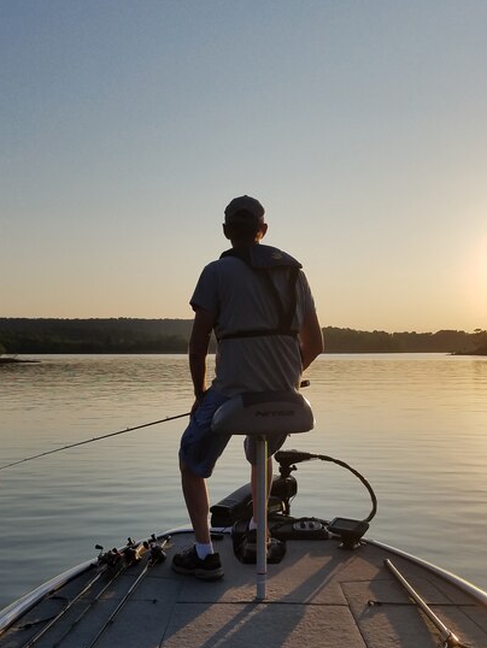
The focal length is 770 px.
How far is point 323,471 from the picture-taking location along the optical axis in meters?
16.9

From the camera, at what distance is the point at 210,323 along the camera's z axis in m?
4.72

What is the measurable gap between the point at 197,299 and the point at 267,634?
1.93 m

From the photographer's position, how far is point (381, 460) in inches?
729

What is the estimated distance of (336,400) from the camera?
3903 cm

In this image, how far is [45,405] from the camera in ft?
116

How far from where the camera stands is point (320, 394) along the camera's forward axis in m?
44.1

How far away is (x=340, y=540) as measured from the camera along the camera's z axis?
20.1 ft

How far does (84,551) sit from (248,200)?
6.84 m

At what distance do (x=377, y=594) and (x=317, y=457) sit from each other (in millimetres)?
2253

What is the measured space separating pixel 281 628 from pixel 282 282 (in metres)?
1.97

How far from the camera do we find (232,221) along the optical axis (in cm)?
480

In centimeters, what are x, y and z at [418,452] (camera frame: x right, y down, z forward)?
(457, 335, 1987)

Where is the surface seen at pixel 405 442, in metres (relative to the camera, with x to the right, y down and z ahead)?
(4.66, 3.41, 21.93)

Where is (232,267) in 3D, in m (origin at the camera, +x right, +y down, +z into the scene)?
(-0.07, -0.33, 4.60)

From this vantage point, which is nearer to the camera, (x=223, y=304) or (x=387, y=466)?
(x=223, y=304)

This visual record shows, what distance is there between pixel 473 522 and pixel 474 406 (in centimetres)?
2455

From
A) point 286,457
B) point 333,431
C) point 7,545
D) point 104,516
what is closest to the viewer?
point 286,457

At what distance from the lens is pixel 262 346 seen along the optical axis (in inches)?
180

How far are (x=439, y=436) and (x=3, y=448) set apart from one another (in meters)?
12.7

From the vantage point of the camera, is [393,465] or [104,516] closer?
[104,516]

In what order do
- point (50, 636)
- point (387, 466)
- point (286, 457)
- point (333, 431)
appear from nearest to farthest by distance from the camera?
point (50, 636) → point (286, 457) → point (387, 466) → point (333, 431)

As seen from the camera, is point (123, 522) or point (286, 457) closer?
point (286, 457)
